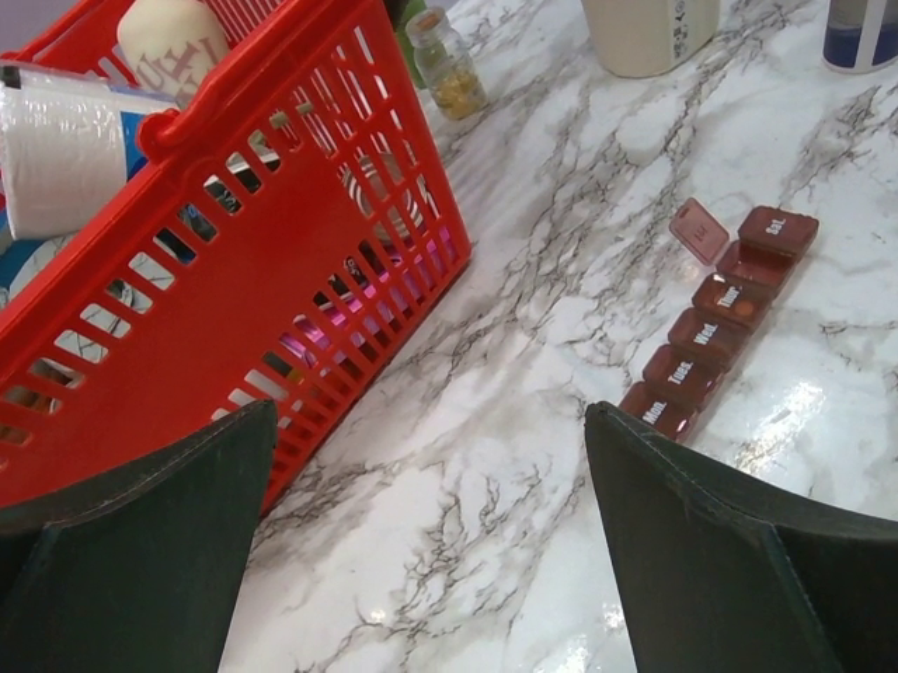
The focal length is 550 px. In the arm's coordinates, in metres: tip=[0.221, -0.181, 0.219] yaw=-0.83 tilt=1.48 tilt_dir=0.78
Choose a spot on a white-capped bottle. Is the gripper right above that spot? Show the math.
White-capped bottle: at (863, 28)
Going straight down, the gripper lands at: (586, 566)
Error right in the picture ≈ 0.244 m
Error up in the picture ≈ 0.316 m
Picture right, in the arm's axes = (cos(yaw), sin(yaw)) = (cos(-0.83), sin(-0.83)) = (0.675, -0.738)
Picture up, in the arm's axes = (-sin(yaw), cos(yaw)) = (0.738, 0.675)
Move = error right × picture right + error up × picture up = 0.244 × (0.675, -0.738) + 0.316 × (0.738, 0.675) = (0.398, 0.033) m
Target = tip + move = (0.221, -0.181) + (0.398, 0.033) = (0.619, -0.148) m
Length of the move = √(0.398² + 0.033²) = 0.399 m
Lined up (within 0.02 m)? 0.399 ≥ 0.02, so no
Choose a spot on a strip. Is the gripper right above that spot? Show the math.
Strip: at (716, 330)
Going straight down, the gripper lands at: (586, 566)
Error right in the picture ≈ 0.099 m
Error up in the picture ≈ 0.117 m
Picture right, in the arm's axes = (cos(yaw), sin(yaw)) = (cos(-0.83), sin(-0.83)) = (0.675, -0.738)
Picture up, in the arm's axes = (-sin(yaw), cos(yaw)) = (0.738, 0.675)
Move = error right × picture right + error up × picture up = 0.099 × (0.675, -0.738) + 0.117 × (0.738, 0.675) = (0.153, 0.006) m
Target = tip + move = (0.221, -0.181) + (0.153, 0.006) = (0.374, -0.175) m
Length of the move = √(0.153² + 0.006²) = 0.153 m
Lined up (within 0.02 m)? 0.153 ≥ 0.02, so no
